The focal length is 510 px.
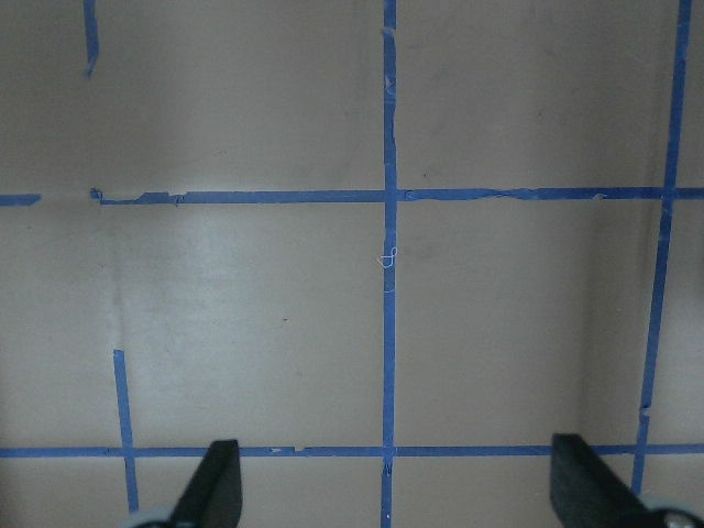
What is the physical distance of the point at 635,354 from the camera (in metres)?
0.47

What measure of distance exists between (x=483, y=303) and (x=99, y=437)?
38.6 cm

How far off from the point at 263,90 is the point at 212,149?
0.07 metres

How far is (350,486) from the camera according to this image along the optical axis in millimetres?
504

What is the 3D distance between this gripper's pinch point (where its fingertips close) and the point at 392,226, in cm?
30.4

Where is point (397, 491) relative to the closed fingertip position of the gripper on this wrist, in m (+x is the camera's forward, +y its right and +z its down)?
(0.345, 0.031, 0.165)

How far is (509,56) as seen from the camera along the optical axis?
41.9cm

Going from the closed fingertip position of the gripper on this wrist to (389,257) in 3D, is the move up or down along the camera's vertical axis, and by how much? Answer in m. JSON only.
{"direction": "up", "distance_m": 0.065}

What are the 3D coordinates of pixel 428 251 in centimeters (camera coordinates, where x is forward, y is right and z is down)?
(45.4, 6.7, -1.3)

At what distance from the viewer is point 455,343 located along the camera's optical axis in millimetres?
473

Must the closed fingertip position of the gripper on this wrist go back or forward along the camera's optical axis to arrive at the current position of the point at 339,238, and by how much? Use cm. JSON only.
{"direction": "forward", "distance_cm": 29.1}

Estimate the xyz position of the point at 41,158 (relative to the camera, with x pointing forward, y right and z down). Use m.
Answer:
(0.437, -0.268, -0.092)

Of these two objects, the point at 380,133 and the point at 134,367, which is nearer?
the point at 380,133

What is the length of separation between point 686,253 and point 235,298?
406 millimetres

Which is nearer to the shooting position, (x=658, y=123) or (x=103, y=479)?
(x=658, y=123)

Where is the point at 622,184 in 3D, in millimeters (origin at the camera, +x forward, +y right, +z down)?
(442, 232, -71)

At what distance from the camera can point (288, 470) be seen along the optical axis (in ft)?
1.64

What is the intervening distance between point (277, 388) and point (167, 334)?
0.371ft

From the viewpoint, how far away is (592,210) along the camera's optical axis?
0.45 metres

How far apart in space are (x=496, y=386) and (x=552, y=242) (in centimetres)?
14.4

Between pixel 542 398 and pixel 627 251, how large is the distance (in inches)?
6.15

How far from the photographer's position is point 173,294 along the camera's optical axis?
0.46 meters

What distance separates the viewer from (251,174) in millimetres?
440

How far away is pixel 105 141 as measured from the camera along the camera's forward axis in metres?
0.43
